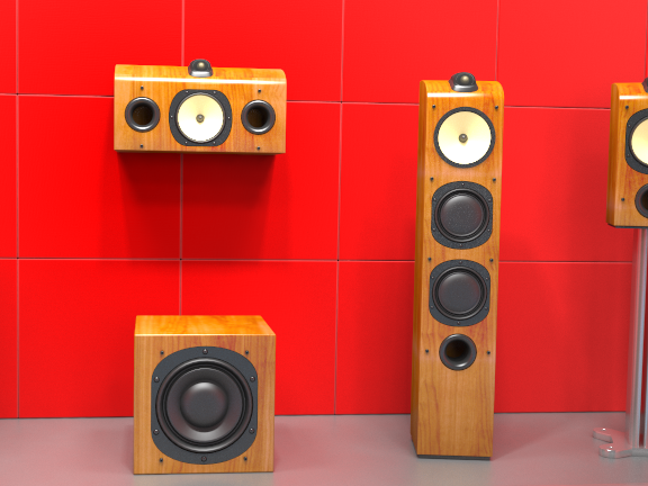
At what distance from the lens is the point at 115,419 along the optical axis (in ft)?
10.1

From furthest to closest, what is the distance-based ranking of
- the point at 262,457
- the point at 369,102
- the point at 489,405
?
1. the point at 369,102
2. the point at 489,405
3. the point at 262,457

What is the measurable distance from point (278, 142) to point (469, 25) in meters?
0.78

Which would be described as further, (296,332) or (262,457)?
(296,332)

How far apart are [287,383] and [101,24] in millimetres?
1259

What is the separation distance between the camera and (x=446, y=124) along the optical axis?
269 cm

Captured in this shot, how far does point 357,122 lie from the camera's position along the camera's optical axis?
125 inches

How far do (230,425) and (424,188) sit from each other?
2.66 feet

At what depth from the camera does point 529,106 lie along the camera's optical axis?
10.7ft

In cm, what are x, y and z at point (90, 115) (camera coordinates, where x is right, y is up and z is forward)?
(-71, 39, 302)

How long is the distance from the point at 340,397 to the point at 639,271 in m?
1.00

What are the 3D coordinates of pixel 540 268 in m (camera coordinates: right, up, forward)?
(0.70, -0.08, 3.30)

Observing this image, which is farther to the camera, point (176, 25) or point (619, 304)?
point (619, 304)

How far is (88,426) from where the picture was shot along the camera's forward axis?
2971 mm

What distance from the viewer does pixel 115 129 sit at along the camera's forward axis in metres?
2.81

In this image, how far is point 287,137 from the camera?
3.13m

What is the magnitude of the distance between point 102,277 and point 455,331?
43.4 inches

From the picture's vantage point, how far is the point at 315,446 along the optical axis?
9.31 ft

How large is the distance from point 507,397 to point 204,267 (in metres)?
1.09

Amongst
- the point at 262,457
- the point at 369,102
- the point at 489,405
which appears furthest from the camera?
the point at 369,102

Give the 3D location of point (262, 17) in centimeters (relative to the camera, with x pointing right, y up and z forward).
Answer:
(-19, 70, 309)

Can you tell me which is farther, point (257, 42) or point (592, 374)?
point (592, 374)

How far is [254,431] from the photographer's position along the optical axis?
2.55 metres
